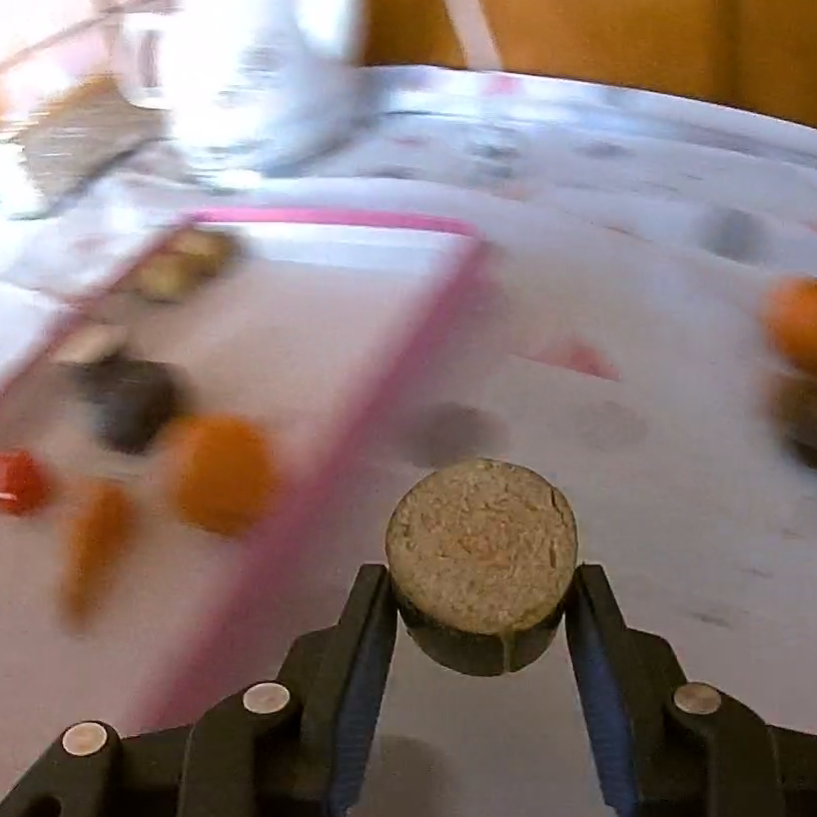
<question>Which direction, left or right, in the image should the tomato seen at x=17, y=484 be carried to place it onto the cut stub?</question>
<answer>Right</answer>
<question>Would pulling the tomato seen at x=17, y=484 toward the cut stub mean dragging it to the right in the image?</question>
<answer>Yes</answer>
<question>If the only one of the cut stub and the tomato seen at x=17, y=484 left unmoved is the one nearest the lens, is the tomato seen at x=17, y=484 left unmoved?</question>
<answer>No</answer>
